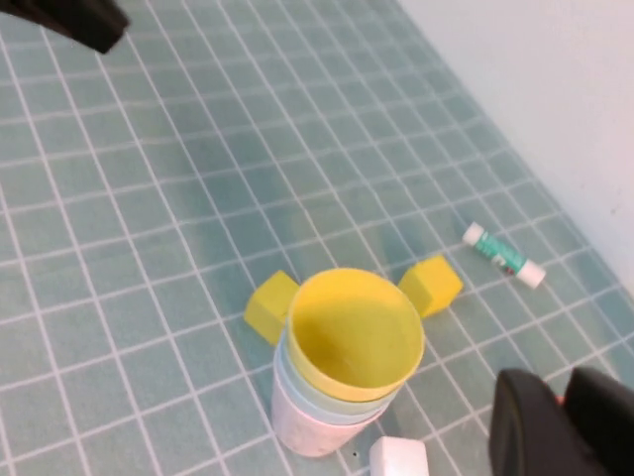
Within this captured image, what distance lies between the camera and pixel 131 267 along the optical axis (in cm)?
45.7

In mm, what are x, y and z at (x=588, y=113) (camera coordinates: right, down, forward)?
(268, -127, 579)

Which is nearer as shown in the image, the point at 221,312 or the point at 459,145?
the point at 221,312

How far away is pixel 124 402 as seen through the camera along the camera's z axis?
0.40 metres

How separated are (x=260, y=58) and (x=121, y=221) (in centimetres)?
26.6

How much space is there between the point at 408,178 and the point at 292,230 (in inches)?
5.88

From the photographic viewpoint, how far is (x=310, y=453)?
39.8cm

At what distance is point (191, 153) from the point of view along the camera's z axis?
1.770ft

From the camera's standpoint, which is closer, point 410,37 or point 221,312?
point 221,312

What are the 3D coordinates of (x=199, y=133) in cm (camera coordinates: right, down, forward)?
(-10.1, -10.4, 55.7)

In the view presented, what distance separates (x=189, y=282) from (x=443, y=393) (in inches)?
8.40

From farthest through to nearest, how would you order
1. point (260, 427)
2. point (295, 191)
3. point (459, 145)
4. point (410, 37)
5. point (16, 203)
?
point (410, 37)
point (459, 145)
point (295, 191)
point (16, 203)
point (260, 427)

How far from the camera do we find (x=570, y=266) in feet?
1.91

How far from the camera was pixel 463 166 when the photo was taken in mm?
633

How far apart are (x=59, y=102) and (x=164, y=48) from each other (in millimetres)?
132

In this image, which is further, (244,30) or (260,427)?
(244,30)

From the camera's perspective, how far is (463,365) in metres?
0.48

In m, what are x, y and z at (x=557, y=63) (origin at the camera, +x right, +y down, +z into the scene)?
(0.246, -0.180, 0.598)

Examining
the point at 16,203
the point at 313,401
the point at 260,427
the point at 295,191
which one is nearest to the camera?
the point at 313,401

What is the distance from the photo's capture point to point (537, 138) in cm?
63.7

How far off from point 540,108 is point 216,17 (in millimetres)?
362

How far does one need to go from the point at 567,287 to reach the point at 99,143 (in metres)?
0.44

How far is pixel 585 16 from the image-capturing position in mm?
562
